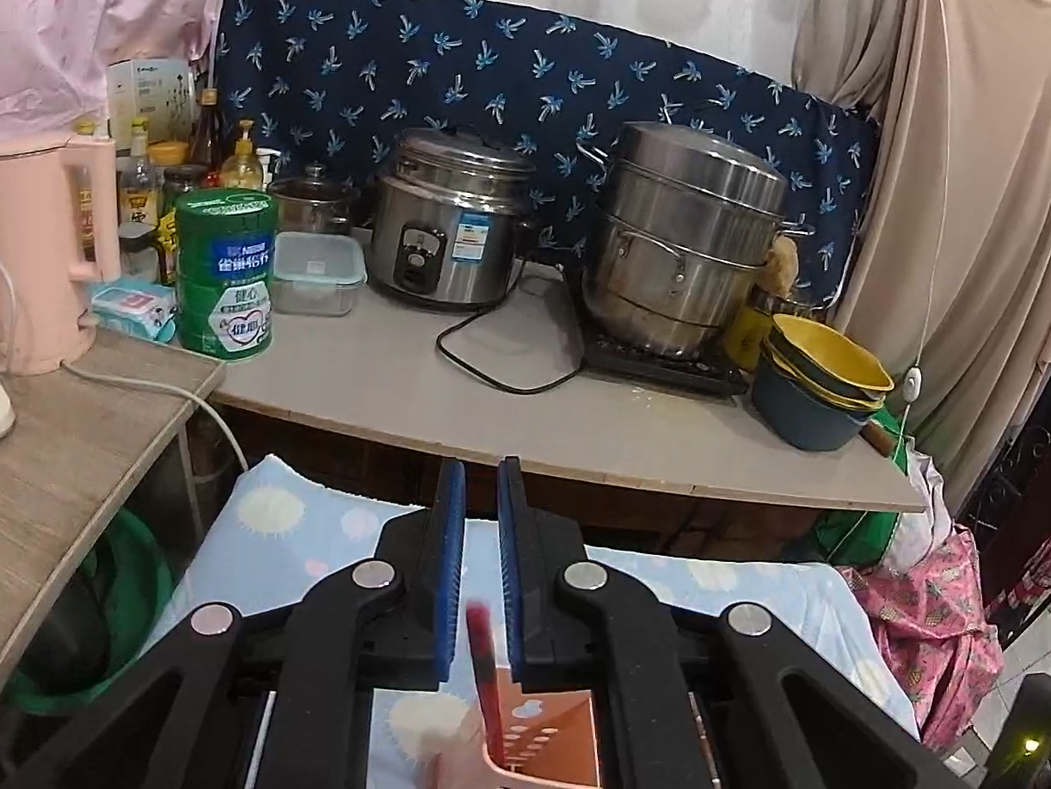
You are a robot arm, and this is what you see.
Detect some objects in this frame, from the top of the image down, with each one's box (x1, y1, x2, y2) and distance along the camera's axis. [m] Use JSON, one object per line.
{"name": "stainless steel steamer pot", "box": [583, 123, 785, 358], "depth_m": 0.667}
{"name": "silver rice cooker", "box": [368, 129, 535, 311], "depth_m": 0.760}
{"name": "green milk powder can", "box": [175, 188, 277, 360], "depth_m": 0.521}
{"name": "clear plastic container", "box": [270, 231, 366, 316], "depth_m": 0.710}
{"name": "yellow plastic basin", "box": [773, 314, 894, 393], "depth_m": 0.774}
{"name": "green plastic tub", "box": [3, 509, 173, 717], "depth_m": 0.512}

